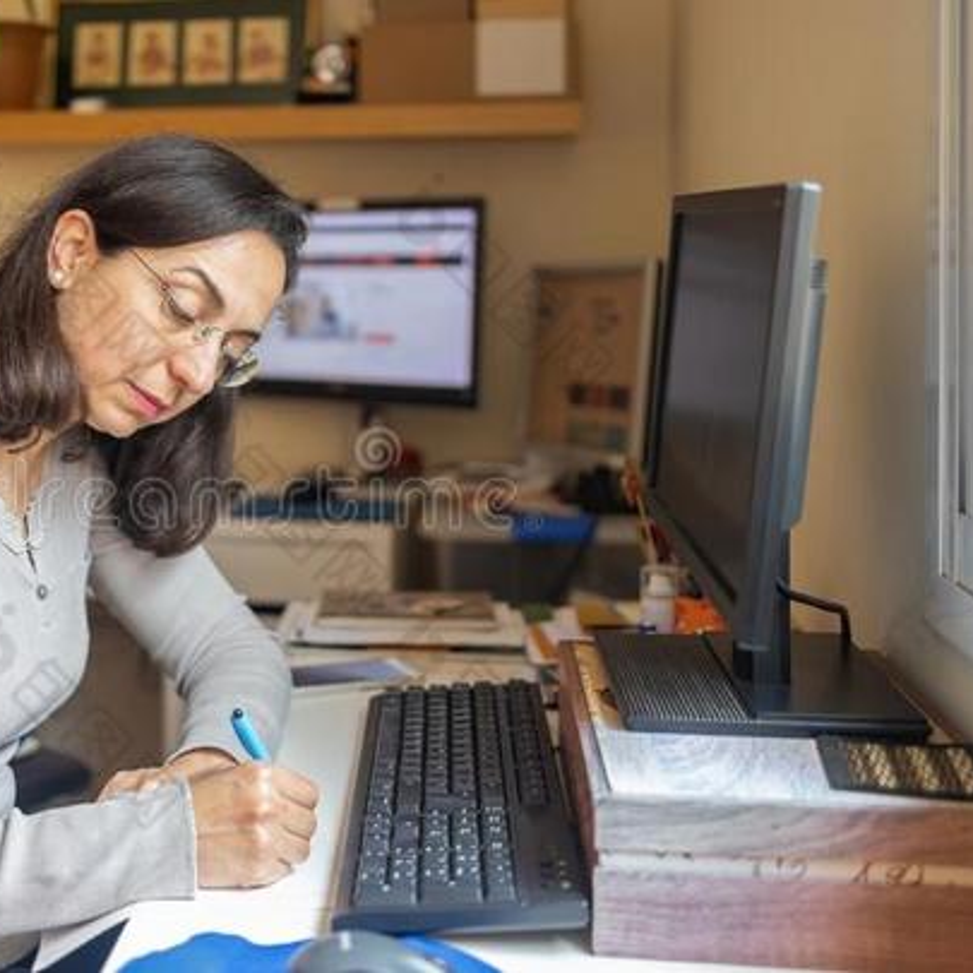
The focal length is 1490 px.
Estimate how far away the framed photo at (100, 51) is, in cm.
300.8
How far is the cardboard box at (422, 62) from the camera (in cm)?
283.6
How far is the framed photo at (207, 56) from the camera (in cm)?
295.7
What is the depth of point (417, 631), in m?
1.893
